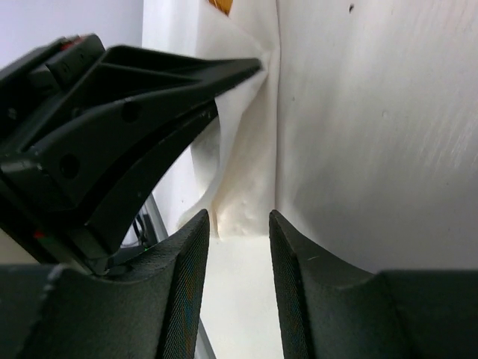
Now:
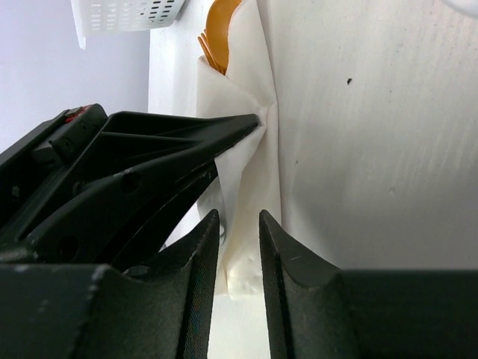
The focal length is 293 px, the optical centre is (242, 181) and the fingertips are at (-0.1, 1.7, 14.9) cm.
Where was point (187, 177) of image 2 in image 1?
[187, 114]
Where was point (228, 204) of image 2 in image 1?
[224, 144]
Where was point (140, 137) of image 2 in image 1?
[140, 71]
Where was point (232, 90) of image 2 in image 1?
[235, 33]
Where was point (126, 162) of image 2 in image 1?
[125, 95]
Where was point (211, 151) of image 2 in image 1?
[212, 90]
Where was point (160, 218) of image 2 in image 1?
[159, 153]
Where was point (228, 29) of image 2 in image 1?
out of view
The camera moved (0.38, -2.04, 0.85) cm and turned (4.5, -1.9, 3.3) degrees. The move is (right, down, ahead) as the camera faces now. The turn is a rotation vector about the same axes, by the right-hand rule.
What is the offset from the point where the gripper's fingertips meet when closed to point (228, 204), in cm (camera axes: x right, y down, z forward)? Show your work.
In image 1: (224, 144)
Lens distortion: small
With the camera's turn undone = (224, 144) rotated by (-4.5, 1.9, -3.3) degrees = (232, 168)
Shift in y = 168 − 204 = -36 px
Pixels from centre = 168 − 181 = -13 px
Depth = (focal length × move down − pixels from centre × move ahead) / shift = (293 × (-2.04) − (-13) × 0.85) / (-36) = (-597.72 − (-11.05)) / (-36) = -586.67 / (-36) = 16.3 cm
Right of the camera = (x − centre x) × depth / focal length = (228 − 242) × 16.3 / 293 = -0.8 cm
Down from the camera = (y − centre y) × depth / focal length = (204 − 181) × 16.3 / 293 = 1.3 cm
Offset = (right, down, depth) − fingertips = (-0.8, 1.3, 16.3) − (-0.1, 1.7, 14.9) = (-0.7, -0.4, 1.4) cm
Between the fingers? maybe
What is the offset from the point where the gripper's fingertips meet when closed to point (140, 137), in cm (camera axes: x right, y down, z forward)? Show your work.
In image 1: (140, 71)
Lens distortion: small
With the camera's turn undone = (140, 71) rotated by (-4.5, 1.9, -3.3) degrees = (148, 103)
Shift in y = 103 − 137 = -34 px
Pixels from centre = 103 − 181 = -78 px
Depth = (focal length × move down − pixels from centre × move ahead) / shift = (293 × (-2.04) − (-78) × 0.85) / (-34) = (-597.72 − (-66.3)) / (-34) = -531.42 / (-34) = 15.6 cm
Right of the camera = (x − centre x) × depth / focal length = (140 − 242) × 15.6 / 293 = -5.4 cm
Down from the camera = (y − centre y) × depth / focal length = (137 − 181) × 15.6 / 293 = -2.3 cm
Offset = (right, down, depth) − fingertips = (-5.4, -2.3, 15.6) − (-0.1, 1.7, 14.9) = (-5.3, -4.0, 0.7) cm
Between the fingers? no
